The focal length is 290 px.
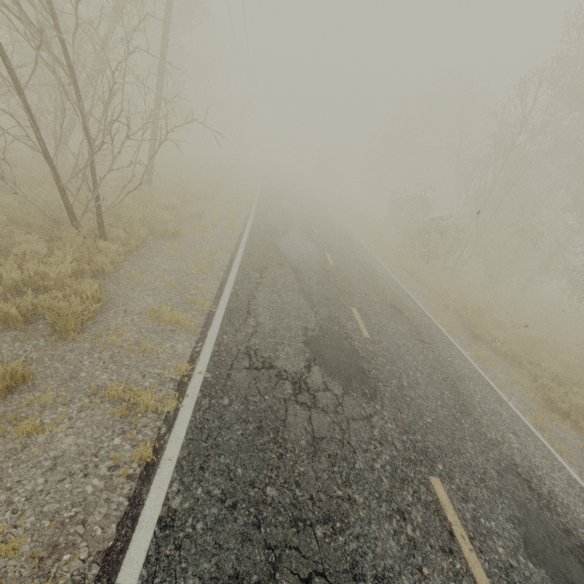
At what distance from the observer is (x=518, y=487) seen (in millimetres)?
4656

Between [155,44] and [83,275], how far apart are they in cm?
2648

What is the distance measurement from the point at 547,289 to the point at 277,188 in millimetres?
28805

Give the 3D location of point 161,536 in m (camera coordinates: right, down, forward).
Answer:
(-1.22, 2.28, 2.73)

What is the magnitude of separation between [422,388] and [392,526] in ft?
10.7

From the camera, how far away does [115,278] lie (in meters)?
6.41

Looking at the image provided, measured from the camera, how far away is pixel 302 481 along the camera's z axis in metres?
3.57

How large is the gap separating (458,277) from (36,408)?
65.5 feet

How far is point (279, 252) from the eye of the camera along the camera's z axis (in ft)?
36.5

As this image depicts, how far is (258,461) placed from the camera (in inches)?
143

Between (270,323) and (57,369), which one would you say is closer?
(57,369)

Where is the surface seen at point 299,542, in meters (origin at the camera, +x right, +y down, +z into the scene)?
(0.08, 2.57, 3.00)

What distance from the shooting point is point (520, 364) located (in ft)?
33.1

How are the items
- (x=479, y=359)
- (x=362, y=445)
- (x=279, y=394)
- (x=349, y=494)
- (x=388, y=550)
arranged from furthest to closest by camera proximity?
(x=479, y=359), (x=279, y=394), (x=362, y=445), (x=349, y=494), (x=388, y=550)

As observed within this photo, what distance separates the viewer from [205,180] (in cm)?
1892

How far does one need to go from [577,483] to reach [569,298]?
18.3 meters

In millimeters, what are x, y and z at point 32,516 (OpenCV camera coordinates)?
(-2384, 2057, 2682)

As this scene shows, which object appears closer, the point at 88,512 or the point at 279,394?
the point at 88,512

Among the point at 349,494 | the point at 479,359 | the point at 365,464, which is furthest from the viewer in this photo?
the point at 479,359

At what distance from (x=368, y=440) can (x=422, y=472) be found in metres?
0.84

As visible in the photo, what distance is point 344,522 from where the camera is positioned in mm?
3295

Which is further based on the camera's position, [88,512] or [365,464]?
[365,464]
